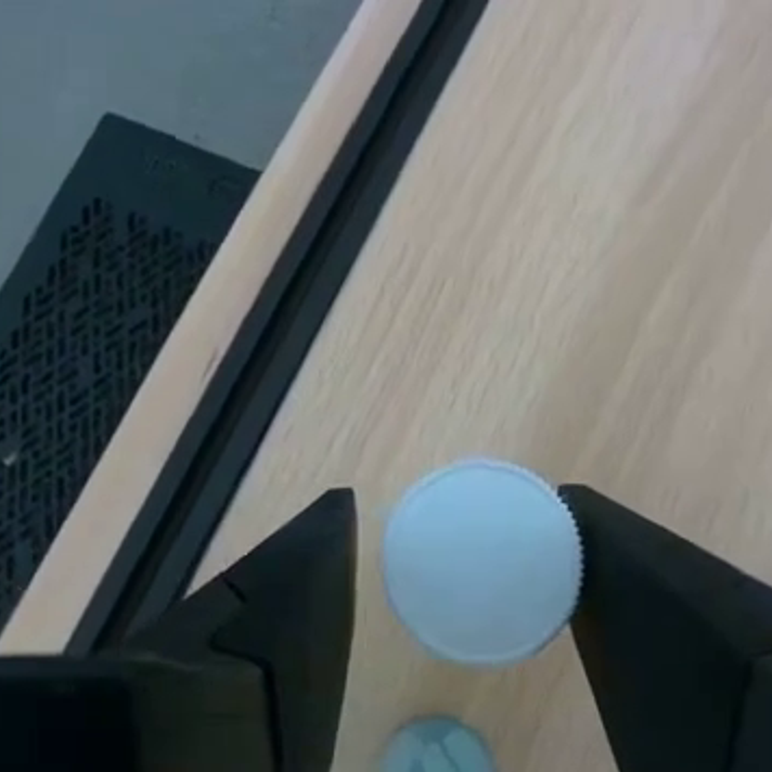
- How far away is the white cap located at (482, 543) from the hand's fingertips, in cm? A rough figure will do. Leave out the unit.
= 2
